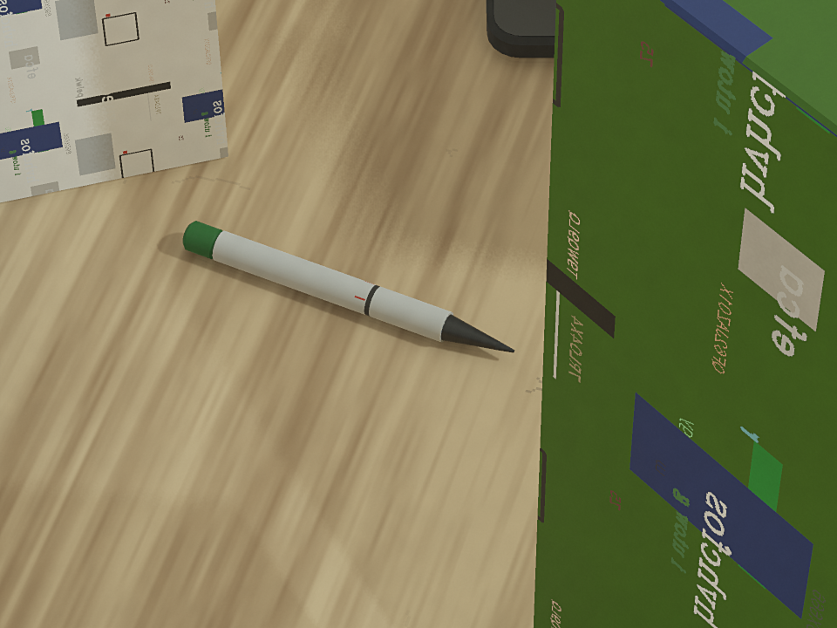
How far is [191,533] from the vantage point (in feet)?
2.46

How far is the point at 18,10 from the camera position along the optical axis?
76.5cm

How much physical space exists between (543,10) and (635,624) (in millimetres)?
297

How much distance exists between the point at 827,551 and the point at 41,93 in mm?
335

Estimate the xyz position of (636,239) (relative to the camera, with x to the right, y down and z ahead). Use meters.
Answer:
(0.036, -0.012, 0.509)

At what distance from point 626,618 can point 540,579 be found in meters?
0.03

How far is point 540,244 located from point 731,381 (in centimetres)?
29.9

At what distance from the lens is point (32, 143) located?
0.80m

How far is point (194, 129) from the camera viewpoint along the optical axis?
814 mm

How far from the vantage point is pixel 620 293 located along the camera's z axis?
1.717ft

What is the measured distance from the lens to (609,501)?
0.57m

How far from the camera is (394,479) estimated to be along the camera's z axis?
29.87 inches

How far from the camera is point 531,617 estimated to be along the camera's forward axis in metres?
0.73

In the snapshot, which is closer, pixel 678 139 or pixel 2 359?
pixel 678 139

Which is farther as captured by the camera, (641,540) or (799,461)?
(641,540)

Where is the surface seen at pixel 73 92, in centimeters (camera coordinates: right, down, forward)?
(-8.9, -5.7, 79.2)

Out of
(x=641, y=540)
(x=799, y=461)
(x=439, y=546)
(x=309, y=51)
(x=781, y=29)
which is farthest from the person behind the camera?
(x=309, y=51)

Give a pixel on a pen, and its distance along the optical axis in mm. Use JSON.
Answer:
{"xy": [334, 286], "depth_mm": 788}
